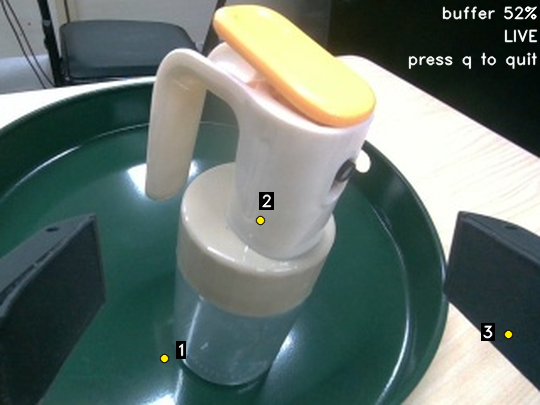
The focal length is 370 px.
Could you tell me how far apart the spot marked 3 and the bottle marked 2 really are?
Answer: 6.8 cm
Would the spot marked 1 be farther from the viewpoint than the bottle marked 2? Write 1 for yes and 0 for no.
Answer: 1
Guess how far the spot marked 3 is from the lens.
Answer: 7.9 cm
